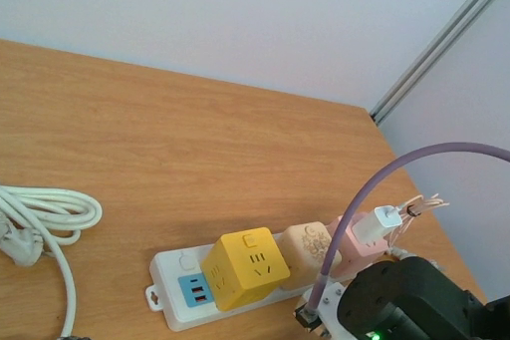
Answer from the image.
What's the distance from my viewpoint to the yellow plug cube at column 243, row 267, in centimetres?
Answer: 36.5 centimetres.
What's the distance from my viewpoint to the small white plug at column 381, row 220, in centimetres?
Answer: 44.4 centimetres.
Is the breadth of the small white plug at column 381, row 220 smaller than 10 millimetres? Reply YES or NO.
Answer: NO.
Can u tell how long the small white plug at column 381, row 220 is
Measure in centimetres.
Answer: 6.0 centimetres.
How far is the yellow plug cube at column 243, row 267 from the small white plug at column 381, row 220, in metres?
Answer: 0.175 metres.
